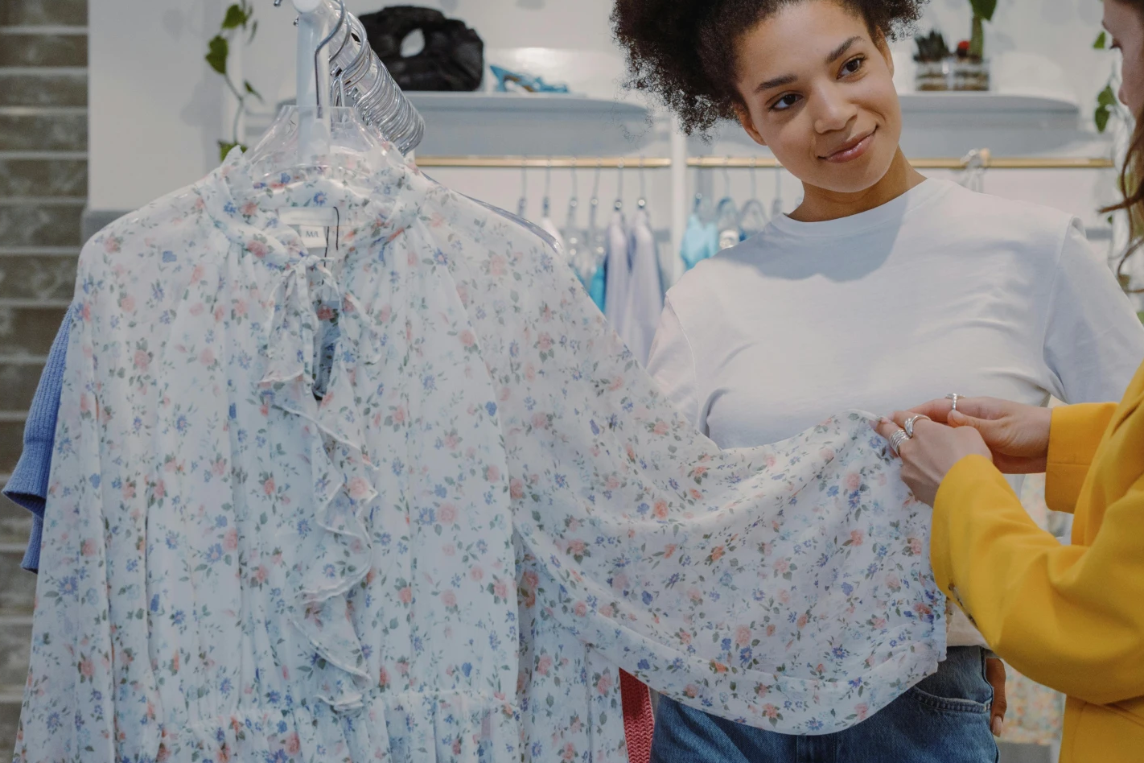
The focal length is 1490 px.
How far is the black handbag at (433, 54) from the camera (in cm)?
434.4
